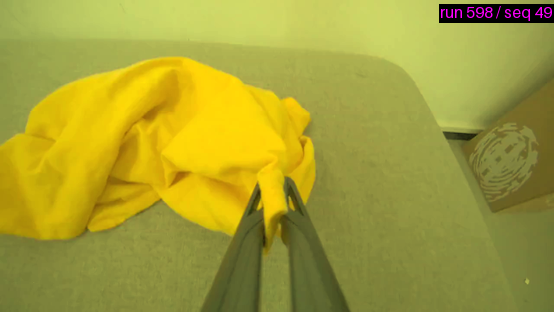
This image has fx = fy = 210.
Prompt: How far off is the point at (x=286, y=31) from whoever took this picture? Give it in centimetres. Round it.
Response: The point at (x=286, y=31) sits about 46 cm away.

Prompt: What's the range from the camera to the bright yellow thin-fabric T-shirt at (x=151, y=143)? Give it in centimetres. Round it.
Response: It's roughly 18 cm from the lens.

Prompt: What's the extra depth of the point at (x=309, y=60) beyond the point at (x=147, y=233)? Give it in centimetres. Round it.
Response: 17 cm farther.

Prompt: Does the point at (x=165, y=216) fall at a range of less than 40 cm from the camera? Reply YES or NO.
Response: YES

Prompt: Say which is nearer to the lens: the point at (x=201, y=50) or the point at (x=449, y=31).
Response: Should be the point at (x=201, y=50).

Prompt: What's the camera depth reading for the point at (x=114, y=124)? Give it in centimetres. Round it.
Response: The camera is 17 cm from the point at (x=114, y=124).

